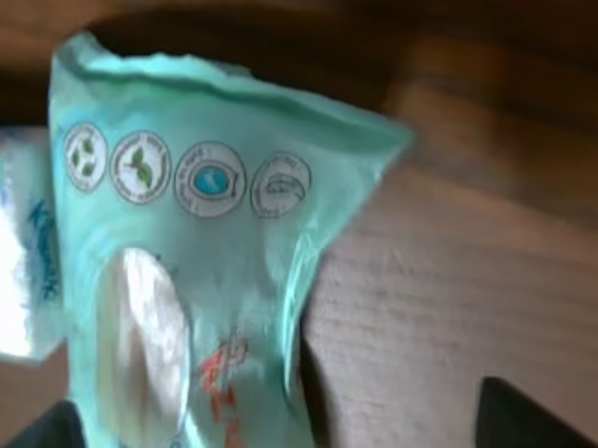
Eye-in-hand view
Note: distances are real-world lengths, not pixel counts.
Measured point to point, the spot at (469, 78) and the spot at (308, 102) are 4 centimetres apart.
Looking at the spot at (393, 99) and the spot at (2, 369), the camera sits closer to the spot at (393, 99).
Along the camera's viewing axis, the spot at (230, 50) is 13 centimetres out.
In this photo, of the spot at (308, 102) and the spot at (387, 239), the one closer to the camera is the spot at (308, 102).
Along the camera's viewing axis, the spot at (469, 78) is 13 centimetres out.
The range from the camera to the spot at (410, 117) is 13 centimetres.
